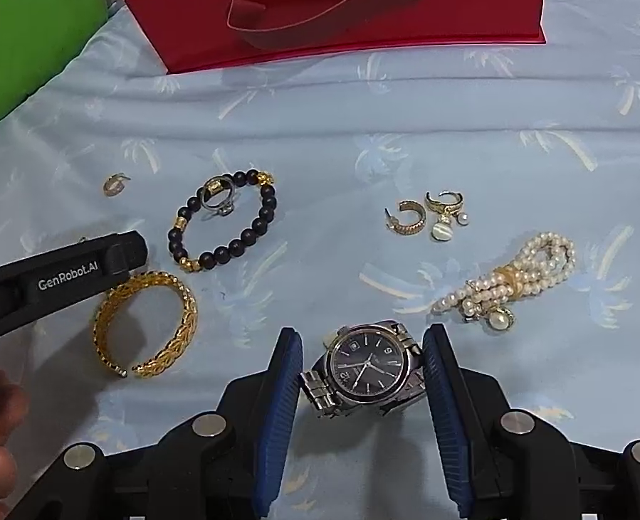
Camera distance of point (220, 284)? about 211 mm
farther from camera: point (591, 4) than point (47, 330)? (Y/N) Y
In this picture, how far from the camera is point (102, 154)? about 310 mm
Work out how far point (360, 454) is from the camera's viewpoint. about 152 mm
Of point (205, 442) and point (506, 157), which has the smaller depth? point (205, 442)
